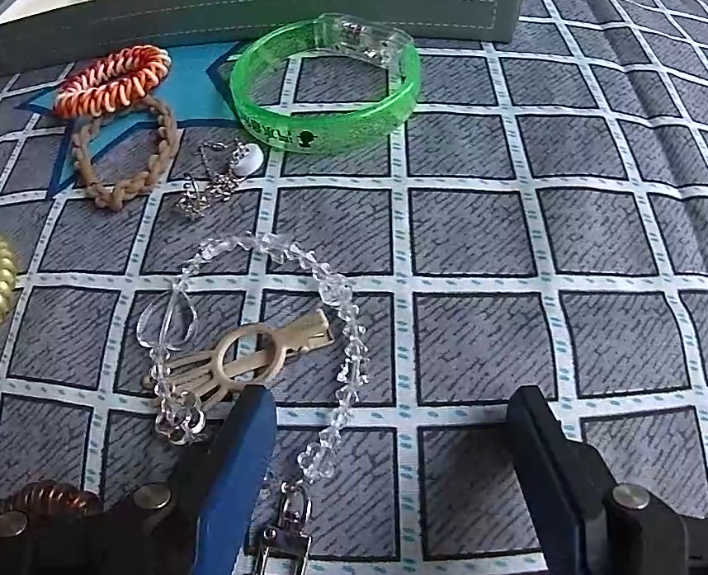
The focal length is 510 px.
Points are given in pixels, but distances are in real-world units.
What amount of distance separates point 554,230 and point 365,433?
8.5cm

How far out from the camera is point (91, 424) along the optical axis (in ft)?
0.42

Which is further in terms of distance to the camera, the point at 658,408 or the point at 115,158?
the point at 115,158

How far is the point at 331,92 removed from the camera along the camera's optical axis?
7.53 inches

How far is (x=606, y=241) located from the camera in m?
0.15

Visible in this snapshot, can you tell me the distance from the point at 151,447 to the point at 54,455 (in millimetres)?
33

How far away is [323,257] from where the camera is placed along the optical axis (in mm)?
151

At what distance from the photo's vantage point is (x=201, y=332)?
0.459 ft

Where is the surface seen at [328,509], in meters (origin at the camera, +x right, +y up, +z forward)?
(-0.007, -0.054, 0.114)

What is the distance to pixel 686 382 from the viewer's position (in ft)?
0.40

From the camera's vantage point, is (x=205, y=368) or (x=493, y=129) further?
(x=493, y=129)

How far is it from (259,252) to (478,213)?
0.07 m

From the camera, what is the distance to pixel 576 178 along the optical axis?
16.1cm

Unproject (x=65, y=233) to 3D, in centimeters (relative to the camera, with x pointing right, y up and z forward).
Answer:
(-10.5, 1.9, 16.2)

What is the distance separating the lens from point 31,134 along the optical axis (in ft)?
0.64

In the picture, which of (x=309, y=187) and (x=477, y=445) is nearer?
(x=477, y=445)

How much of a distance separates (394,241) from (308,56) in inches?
4.26

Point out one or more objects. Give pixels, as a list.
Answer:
- clear beaded chain (336, 294)
